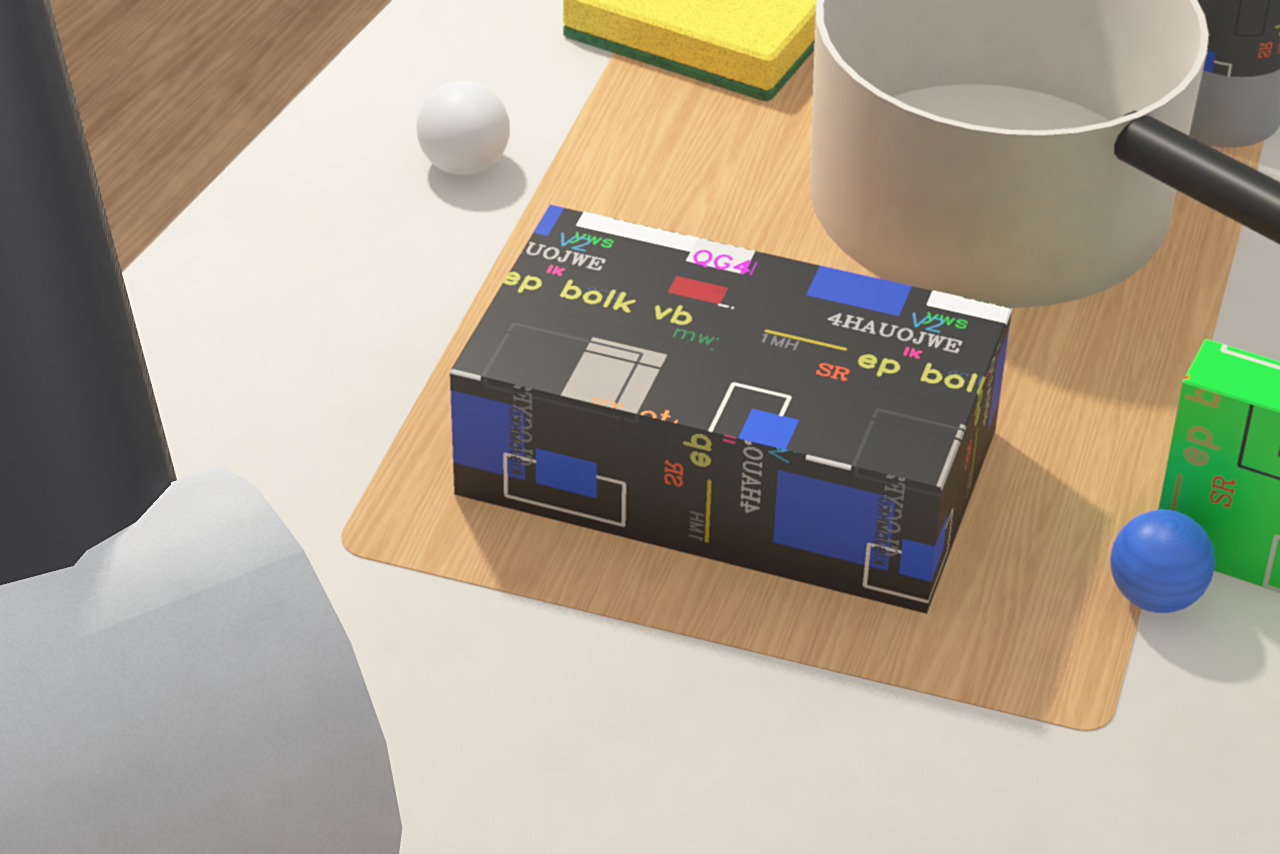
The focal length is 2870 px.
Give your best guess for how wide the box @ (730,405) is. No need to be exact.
129 millimeters.
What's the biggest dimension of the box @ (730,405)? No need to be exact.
210 millimeters.
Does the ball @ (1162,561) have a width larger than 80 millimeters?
No.
